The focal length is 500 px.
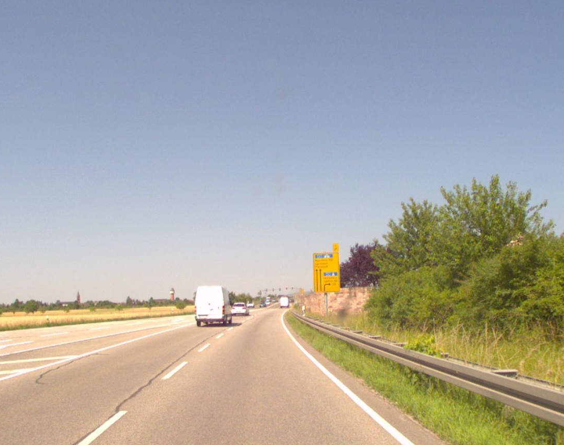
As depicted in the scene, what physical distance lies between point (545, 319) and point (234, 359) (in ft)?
27.4

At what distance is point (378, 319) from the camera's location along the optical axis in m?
24.8

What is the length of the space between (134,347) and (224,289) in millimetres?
15867

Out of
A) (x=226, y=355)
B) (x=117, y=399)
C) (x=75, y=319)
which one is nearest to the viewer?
(x=117, y=399)

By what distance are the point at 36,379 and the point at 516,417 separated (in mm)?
8738

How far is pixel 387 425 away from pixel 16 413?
506 centimetres

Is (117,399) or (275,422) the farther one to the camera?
(117,399)

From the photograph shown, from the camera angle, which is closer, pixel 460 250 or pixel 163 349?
pixel 163 349

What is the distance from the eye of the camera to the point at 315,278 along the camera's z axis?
37.2 m

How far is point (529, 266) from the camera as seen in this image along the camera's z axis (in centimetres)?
1445

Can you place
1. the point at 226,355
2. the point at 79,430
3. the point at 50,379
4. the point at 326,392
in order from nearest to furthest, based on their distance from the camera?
the point at 79,430, the point at 326,392, the point at 50,379, the point at 226,355

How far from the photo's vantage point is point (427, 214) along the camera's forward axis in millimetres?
30284

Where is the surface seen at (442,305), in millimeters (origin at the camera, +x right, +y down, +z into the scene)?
(6331, 3339, 20263)

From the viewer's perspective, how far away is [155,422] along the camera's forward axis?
624 centimetres

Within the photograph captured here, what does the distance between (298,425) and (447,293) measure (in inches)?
611

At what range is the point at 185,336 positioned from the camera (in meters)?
22.6

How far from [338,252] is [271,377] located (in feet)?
91.5

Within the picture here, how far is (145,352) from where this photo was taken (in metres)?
15.6

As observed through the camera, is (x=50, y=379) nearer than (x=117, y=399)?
No

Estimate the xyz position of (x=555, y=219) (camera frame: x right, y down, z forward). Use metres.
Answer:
(10.04, 0.02, 19.75)

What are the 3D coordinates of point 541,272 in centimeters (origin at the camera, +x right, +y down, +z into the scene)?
(656, 133, 1336)

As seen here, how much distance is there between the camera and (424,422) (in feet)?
19.6

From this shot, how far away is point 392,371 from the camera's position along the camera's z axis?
8.72 metres
